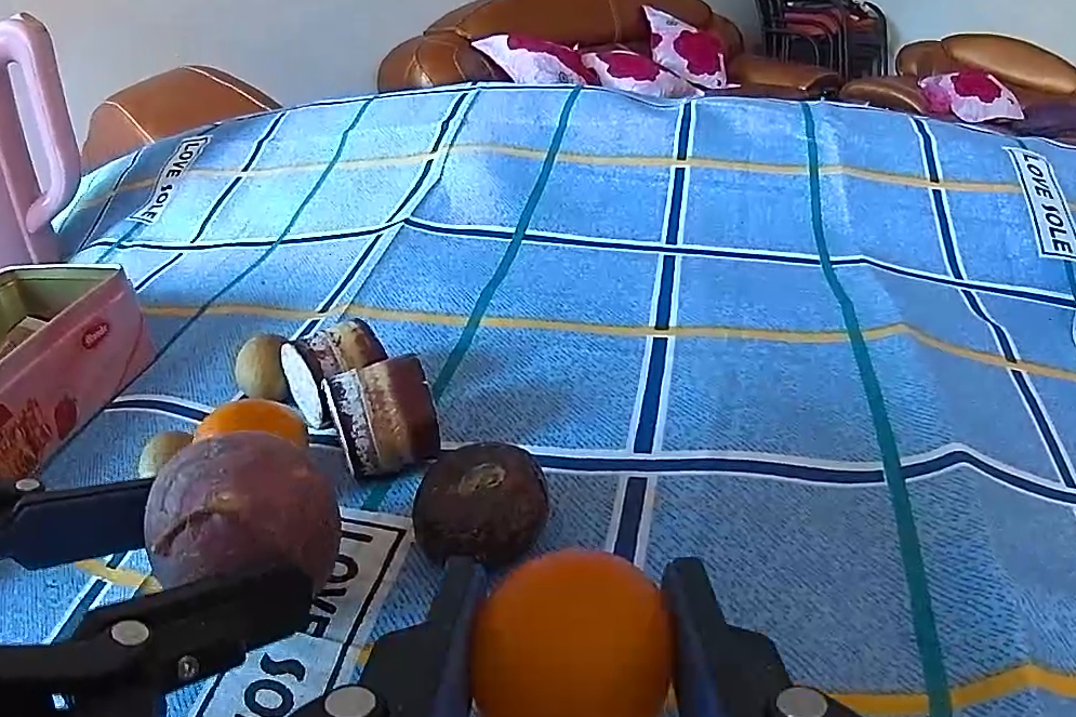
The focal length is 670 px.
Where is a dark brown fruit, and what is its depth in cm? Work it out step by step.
Location: (485, 496)
Edges: (416, 499), (548, 509)
Span in the image = √((548 - 416)² + (509 - 499)²) = 132 px
True span ≈ 3.5 cm
Depth = focal length · true span / span in the image = 670 · 3.5 / 132 = 17.8 cm
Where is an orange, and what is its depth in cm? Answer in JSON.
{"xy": [569, 648], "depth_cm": 9.5}
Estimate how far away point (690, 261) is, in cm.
31.1
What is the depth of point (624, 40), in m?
2.686
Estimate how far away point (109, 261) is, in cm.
38.0
